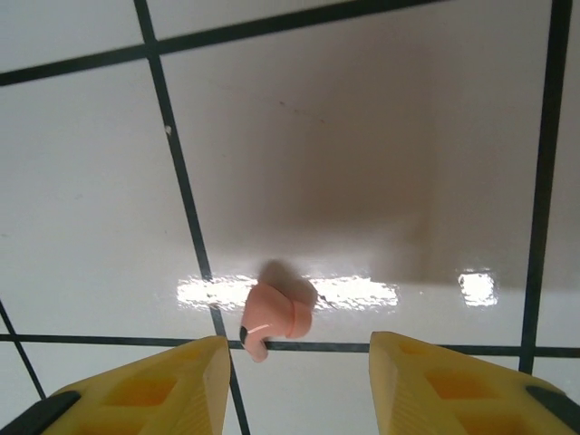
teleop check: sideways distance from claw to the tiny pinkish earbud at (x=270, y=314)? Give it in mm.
Left 8 millimetres
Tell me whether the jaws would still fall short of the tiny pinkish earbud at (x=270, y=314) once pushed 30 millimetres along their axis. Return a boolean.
False
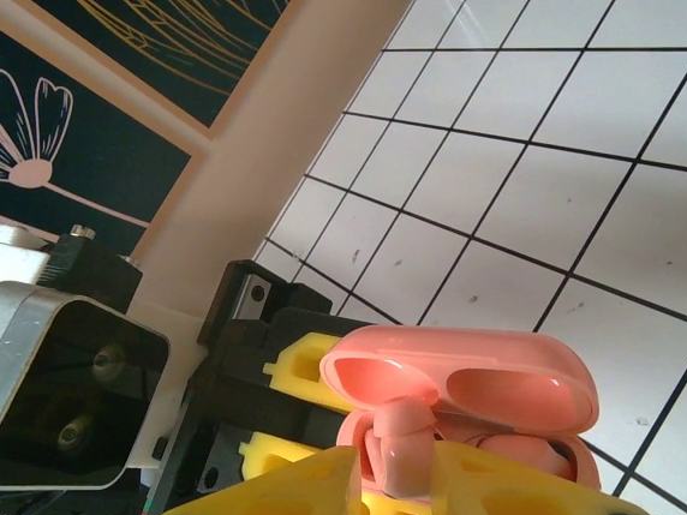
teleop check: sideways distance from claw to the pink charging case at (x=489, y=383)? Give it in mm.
Right 21 millimetres
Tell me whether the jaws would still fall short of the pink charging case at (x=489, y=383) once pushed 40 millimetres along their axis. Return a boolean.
False
